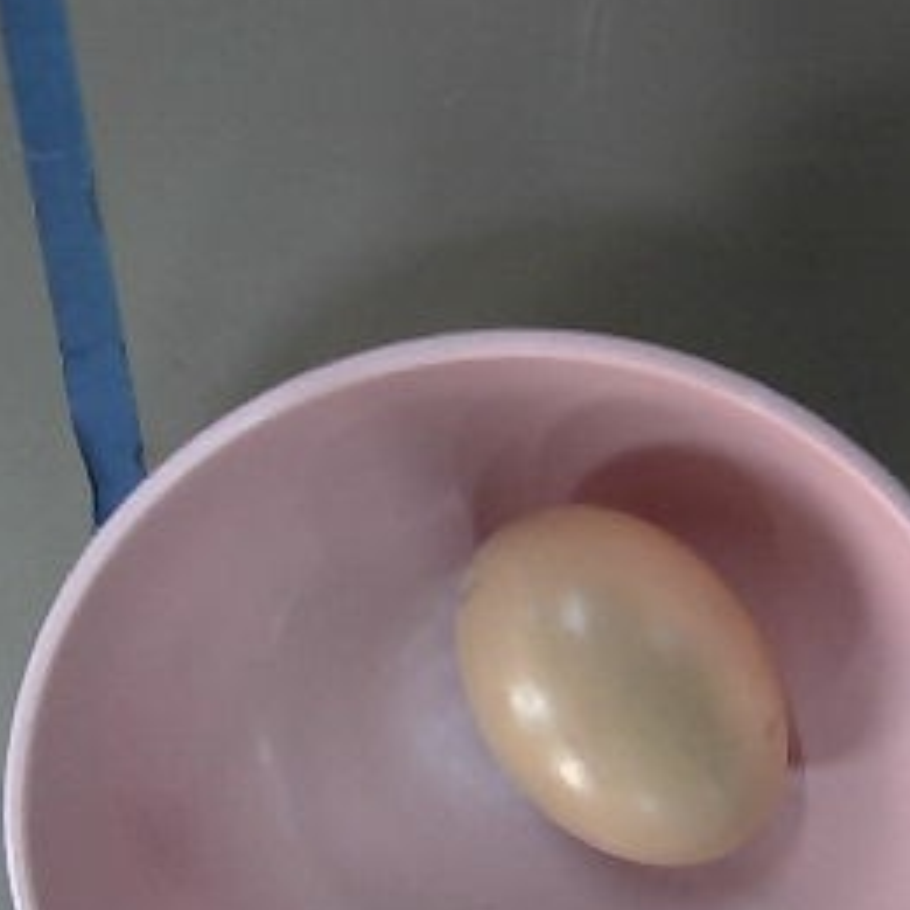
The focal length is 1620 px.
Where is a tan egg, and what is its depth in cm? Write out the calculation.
Location: (621, 687)
Opposite edges: (504, 530), (740, 844)
Span in the image = sqrt((740 - 504)^2 + (844 - 530)^2) = 393 px
True span: about 5.7 cm
Depth = focal length * true span / span in the image = 1620 * 5.7 / 393 = 23.5 cm
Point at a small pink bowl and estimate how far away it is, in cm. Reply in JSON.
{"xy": [78, 803], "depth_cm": 22.1}
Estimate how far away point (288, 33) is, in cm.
24.0
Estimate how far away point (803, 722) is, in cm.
25.2
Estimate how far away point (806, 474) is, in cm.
21.3
